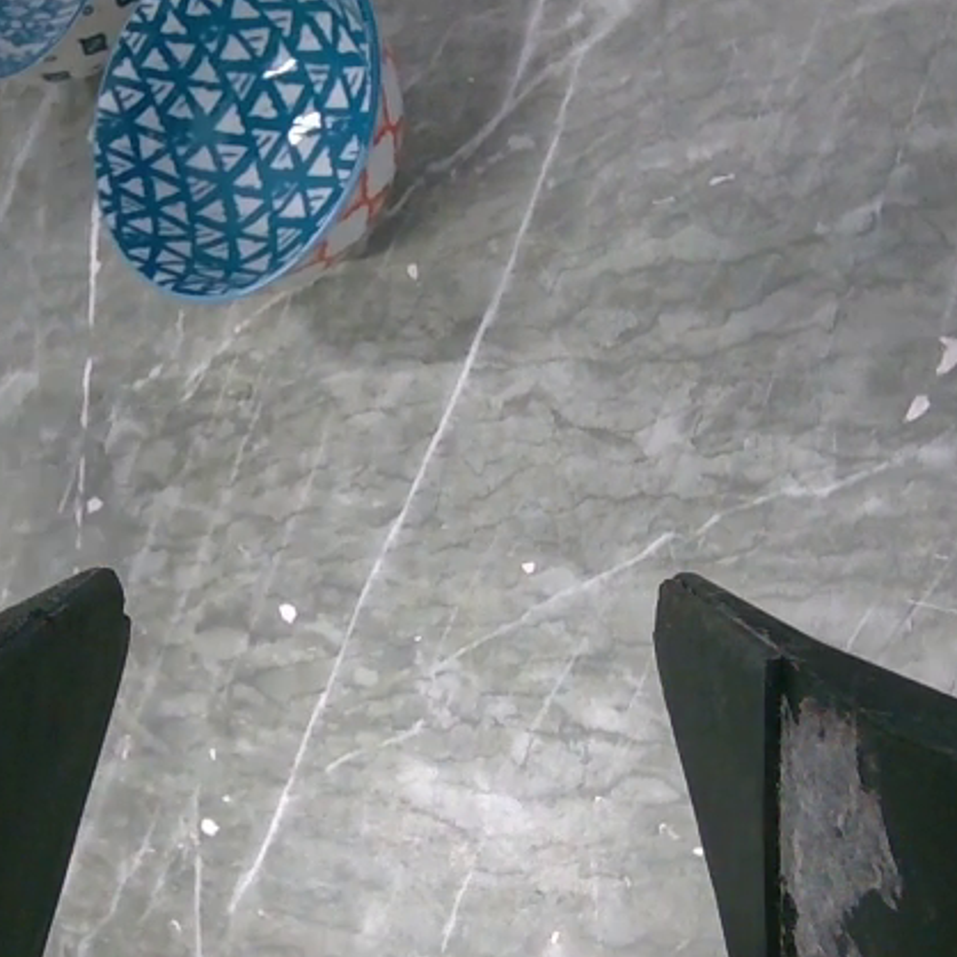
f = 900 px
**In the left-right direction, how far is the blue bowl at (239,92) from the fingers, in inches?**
left 2.5

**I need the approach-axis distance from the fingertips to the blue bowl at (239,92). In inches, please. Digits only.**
9.1

